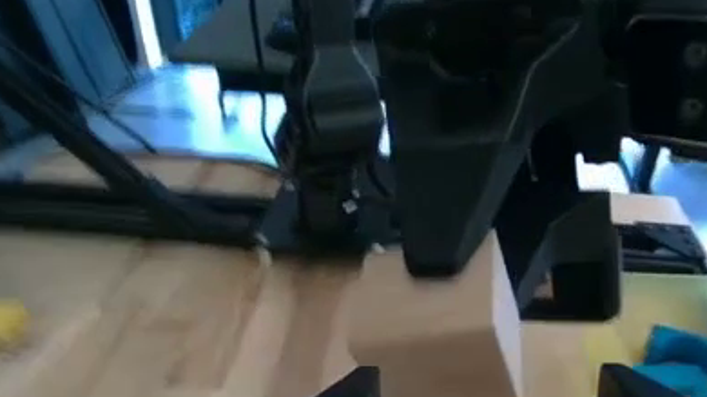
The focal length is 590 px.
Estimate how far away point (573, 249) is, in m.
0.19
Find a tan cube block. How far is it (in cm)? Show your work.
Pixel: (435, 329)
Edges: (350, 349), (519, 317)
Apparent size = sqrt((519 - 350)^2 + (349 - 317)^2) = 172 px
Real size ≈ 3.8 cm
Distance from the camera = focal length * real size / apparent size = 590 * 3.8 / 172 = 13.0 cm
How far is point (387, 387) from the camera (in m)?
0.13
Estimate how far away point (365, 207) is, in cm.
59.5
